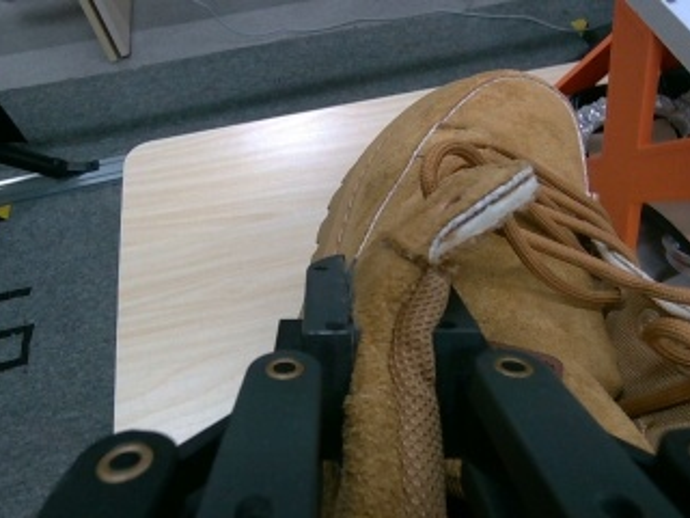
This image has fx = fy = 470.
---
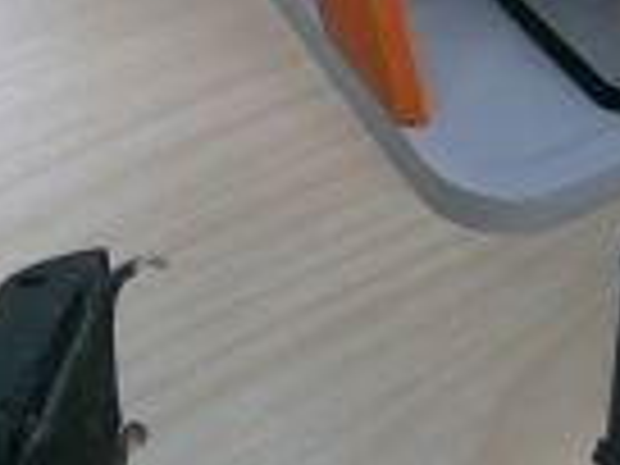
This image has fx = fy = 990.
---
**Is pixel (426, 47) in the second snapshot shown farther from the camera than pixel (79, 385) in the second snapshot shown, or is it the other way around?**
I think pixel (426, 47) in the second snapshot shown.

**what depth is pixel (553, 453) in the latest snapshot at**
19.3 cm or so.

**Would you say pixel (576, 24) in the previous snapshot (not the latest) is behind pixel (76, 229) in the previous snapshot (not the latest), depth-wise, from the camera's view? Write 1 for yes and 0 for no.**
1

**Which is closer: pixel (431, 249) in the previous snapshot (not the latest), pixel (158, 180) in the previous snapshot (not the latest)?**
Pixel (431, 249) in the previous snapshot (not the latest) is closest.

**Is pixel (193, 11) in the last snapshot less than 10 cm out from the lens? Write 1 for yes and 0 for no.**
0

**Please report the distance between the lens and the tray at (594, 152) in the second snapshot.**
Depth: 22.5 cm.

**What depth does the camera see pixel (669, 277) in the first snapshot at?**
Its depth is about 31.8 cm.

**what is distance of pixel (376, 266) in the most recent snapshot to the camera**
It's about 21.9 cm away.

